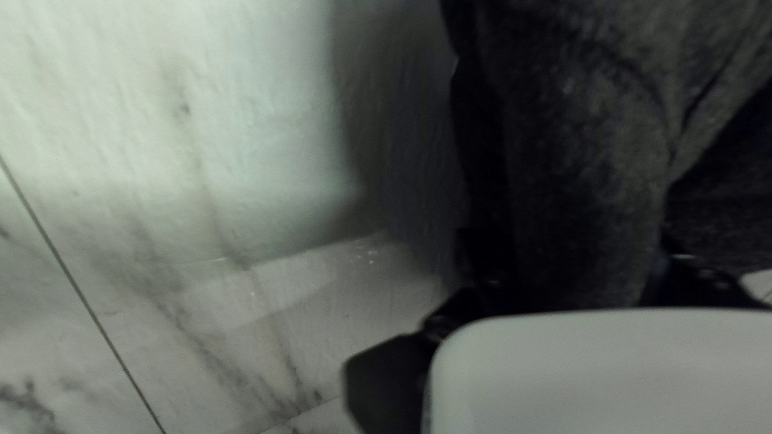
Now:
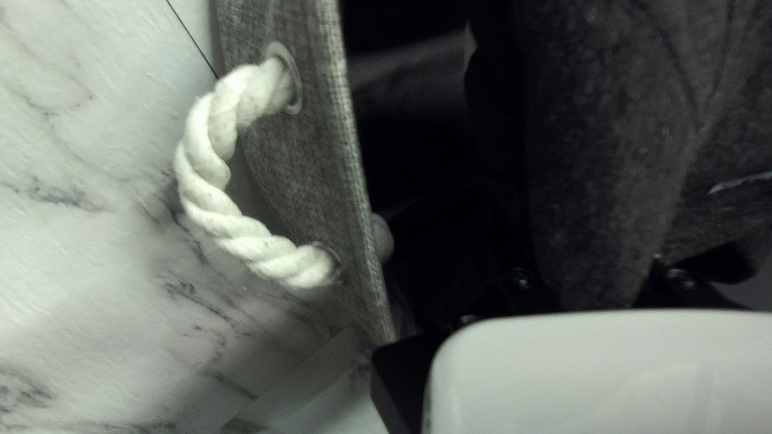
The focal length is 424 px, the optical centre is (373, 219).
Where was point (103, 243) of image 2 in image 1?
out of view
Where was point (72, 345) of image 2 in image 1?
out of view
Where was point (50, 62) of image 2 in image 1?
out of view
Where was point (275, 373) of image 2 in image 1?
out of view
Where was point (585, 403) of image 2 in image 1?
on the gripper
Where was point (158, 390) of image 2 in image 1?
out of view
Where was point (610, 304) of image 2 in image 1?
on the gripper
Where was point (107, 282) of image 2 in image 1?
out of view
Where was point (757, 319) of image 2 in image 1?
on the gripper
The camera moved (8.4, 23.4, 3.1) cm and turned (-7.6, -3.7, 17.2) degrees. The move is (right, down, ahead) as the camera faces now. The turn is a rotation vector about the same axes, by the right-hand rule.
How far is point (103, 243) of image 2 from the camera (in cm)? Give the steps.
Match in image 1: out of view, so can't triangulate
Depth by eye ≈ 21.5 cm
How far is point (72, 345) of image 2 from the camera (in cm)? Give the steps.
Match in image 1: out of view, so can't triangulate
Depth by eye ≈ 22.7 cm
